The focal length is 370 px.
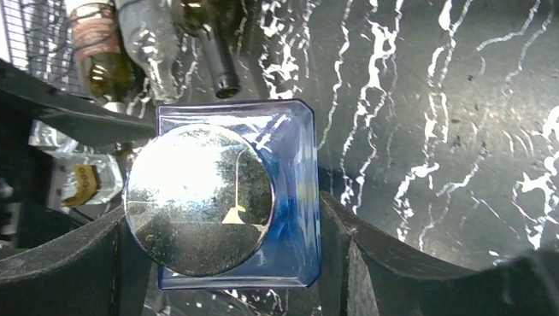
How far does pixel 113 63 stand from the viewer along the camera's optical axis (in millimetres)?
476

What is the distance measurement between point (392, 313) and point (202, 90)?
437mm

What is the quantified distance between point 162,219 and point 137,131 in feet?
0.713

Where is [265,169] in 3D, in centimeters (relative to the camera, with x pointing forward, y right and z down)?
(9.0, -0.4, 0.3)

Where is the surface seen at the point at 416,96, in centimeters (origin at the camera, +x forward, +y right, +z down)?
(34.7, 12.5, -5.6)

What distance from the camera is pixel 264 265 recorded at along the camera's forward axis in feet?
0.389

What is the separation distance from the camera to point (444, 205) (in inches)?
13.14

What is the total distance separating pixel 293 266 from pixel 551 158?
10.78 inches

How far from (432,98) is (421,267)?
0.298 m

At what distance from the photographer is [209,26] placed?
39.5 centimetres

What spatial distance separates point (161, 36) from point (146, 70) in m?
0.045

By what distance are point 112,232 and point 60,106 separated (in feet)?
0.642

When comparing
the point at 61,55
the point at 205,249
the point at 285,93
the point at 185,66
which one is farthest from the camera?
the point at 61,55

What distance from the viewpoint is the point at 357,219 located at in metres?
0.111

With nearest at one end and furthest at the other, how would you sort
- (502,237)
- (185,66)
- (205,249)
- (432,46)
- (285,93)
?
1. (205,249)
2. (502,237)
3. (432,46)
4. (285,93)
5. (185,66)

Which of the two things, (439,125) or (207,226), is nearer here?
(207,226)

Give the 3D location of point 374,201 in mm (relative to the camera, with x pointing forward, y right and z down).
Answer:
(363, 91, 41)

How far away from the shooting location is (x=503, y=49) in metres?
0.315

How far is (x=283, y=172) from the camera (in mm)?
122

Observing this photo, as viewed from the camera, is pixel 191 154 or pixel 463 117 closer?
pixel 191 154

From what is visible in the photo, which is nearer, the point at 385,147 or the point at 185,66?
the point at 385,147

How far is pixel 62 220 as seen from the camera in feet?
0.861

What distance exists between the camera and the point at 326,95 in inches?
15.35
